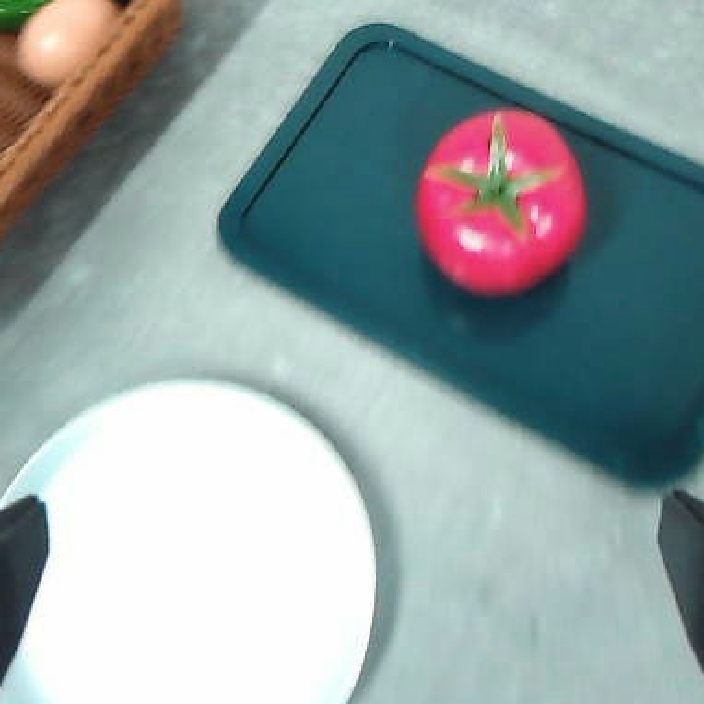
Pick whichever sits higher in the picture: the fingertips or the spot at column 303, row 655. The fingertips
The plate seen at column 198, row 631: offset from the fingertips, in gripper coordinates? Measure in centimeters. 7.2 centimeters left, then 19.8 centimeters down, then 19.9 centimeters forward
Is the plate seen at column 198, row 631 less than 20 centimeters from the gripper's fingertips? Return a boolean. False
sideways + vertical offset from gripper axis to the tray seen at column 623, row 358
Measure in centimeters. 12.8 centimeters right, then 8.8 centimeters down
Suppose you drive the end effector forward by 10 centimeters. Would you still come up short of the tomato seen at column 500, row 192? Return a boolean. True
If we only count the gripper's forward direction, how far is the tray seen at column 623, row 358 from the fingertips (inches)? ~10.1 inches
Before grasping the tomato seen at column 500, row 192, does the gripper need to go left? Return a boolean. False
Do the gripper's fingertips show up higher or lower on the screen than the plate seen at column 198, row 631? Higher
